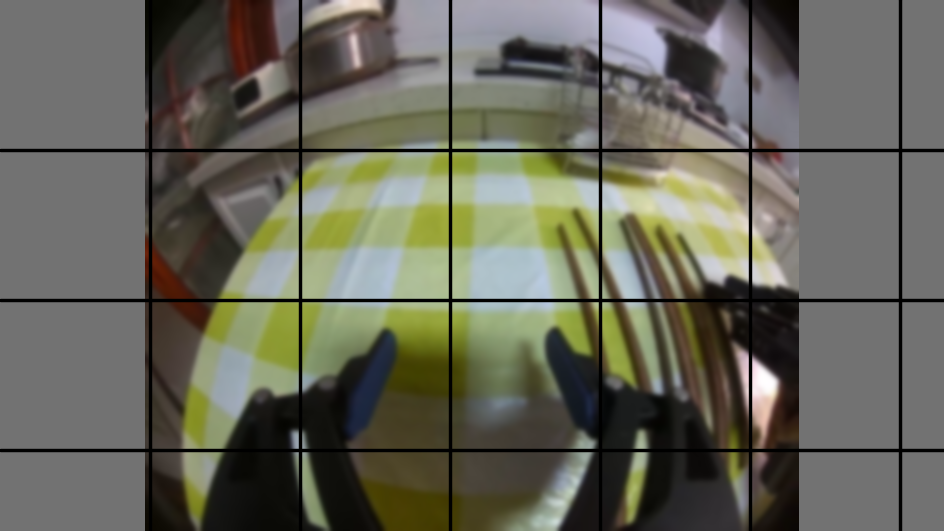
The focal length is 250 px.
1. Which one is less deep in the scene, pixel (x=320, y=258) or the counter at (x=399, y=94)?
Pixel (x=320, y=258).
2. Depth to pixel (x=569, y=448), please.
104 millimetres.
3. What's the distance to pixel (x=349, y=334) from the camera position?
154 millimetres.
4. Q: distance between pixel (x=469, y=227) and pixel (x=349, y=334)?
130 millimetres.
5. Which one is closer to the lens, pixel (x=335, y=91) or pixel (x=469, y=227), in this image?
Pixel (x=469, y=227).
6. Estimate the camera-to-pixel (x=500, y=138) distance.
335 millimetres.
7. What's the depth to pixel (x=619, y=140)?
233 millimetres.
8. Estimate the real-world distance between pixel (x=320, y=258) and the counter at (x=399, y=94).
232 millimetres.
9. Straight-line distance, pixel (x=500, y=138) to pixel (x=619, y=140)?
173 millimetres.
